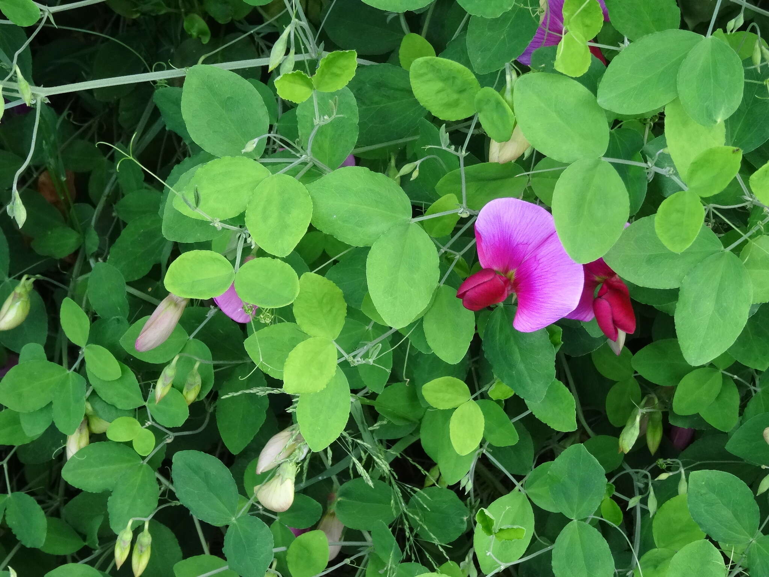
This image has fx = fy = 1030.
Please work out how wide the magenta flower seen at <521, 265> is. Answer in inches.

1.3

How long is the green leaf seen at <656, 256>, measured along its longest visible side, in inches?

1.1

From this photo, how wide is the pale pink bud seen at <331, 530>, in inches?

0.3

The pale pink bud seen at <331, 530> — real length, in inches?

0.8

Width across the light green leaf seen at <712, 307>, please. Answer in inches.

0.7

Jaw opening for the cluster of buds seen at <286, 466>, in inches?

0.4

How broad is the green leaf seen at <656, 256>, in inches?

0.7

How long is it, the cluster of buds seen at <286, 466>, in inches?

0.9

